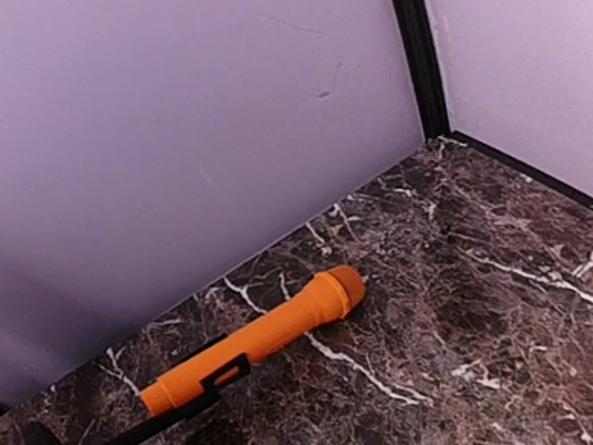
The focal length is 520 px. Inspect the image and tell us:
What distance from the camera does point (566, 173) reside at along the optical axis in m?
0.56

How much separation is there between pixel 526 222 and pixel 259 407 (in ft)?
1.09

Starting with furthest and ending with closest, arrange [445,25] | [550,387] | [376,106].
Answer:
1. [376,106]
2. [445,25]
3. [550,387]

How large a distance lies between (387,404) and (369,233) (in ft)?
0.72

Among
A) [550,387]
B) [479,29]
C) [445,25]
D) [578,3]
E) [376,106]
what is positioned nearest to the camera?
[550,387]

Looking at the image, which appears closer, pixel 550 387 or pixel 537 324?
pixel 550 387

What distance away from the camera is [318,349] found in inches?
19.20

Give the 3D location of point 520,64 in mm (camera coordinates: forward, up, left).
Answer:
(535, 176, -253)

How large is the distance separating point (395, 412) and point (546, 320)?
159 millimetres

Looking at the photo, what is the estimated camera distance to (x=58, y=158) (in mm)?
505

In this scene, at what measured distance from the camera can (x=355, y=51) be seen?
632mm

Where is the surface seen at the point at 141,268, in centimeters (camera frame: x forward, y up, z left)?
(61.3, -5.5, 18.7)

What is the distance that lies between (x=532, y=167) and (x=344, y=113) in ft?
0.82

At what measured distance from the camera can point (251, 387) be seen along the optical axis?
0.48 m

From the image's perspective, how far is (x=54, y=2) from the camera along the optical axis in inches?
17.15

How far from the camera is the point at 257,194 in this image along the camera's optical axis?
65.2 centimetres

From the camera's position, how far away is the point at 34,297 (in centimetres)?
55.5

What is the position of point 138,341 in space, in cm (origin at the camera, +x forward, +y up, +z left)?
(56.7, -13.6, 17.9)

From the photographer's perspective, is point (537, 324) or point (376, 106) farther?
point (376, 106)

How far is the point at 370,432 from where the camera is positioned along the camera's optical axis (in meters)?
0.41

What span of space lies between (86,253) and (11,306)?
11.4 cm

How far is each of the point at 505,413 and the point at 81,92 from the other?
0.49 metres

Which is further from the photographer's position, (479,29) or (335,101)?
(335,101)
